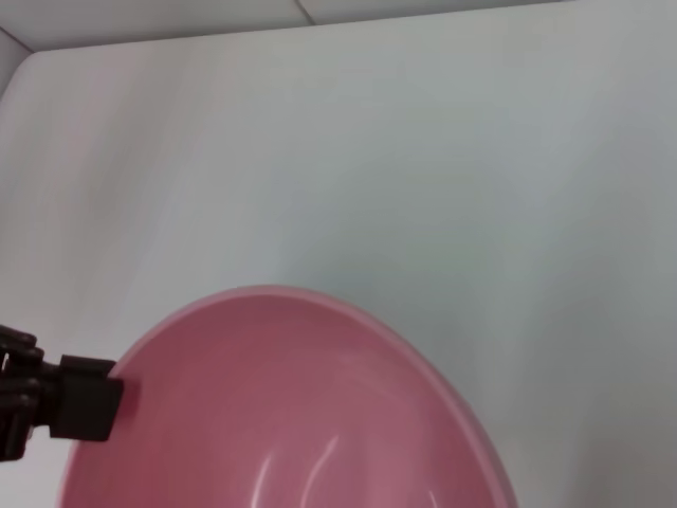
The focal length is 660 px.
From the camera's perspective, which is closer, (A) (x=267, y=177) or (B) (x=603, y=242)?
(B) (x=603, y=242)

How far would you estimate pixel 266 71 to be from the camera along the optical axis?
47.5 centimetres

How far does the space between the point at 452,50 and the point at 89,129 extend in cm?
31.2

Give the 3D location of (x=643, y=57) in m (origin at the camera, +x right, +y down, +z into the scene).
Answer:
(0.173, -0.103, 0.357)

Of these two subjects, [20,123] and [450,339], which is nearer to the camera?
[450,339]

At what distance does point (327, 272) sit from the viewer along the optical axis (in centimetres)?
39.1

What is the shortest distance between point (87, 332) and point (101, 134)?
0.17 meters

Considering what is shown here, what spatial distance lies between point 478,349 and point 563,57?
17.3 centimetres

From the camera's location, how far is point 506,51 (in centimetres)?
39.1

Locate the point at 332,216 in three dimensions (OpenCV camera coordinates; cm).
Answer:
(0.7, -2.0, 40.3)

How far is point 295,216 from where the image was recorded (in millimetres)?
415

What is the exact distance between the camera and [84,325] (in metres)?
0.47

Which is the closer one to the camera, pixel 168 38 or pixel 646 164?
pixel 646 164

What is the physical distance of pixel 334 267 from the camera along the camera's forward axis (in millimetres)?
390

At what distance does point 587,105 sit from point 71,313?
367 millimetres

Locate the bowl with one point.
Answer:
(287, 414)

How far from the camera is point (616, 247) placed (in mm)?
333

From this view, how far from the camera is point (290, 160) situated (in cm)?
43.4
